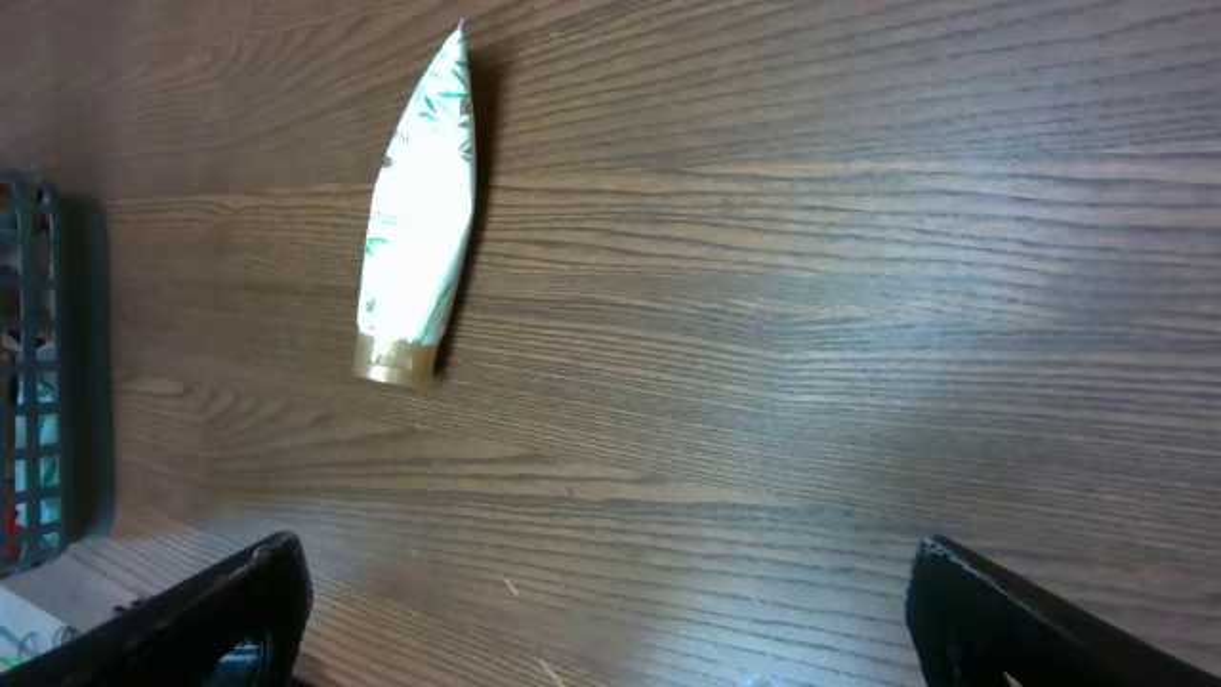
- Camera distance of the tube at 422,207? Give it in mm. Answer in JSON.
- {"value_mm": 359}
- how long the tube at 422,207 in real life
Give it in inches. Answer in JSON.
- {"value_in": 7.9}
